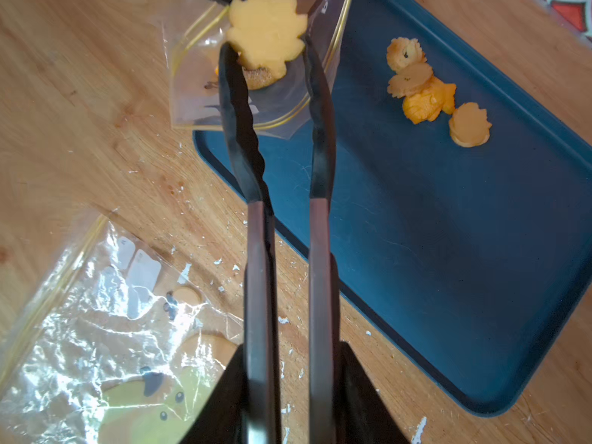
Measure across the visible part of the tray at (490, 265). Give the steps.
Real size: about 27.5 cm
Opposite edges: (350, 301), (523, 90)
Size in the image = sqrt((523 - 350)^2 + (301 - 90)^2) = 273 px
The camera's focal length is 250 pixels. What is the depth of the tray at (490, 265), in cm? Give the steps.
Distance from the camera = focal length * real size / size in the image = 250 * 27.5 / 273 = 25.2 cm
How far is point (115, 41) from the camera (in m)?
0.274
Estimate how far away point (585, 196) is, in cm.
26.2
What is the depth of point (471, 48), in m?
0.270
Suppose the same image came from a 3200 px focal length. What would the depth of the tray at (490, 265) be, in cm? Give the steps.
Distance from the camera = focal length * real size / size in the image = 3200 * 27.5 / 273 = 322.3 cm
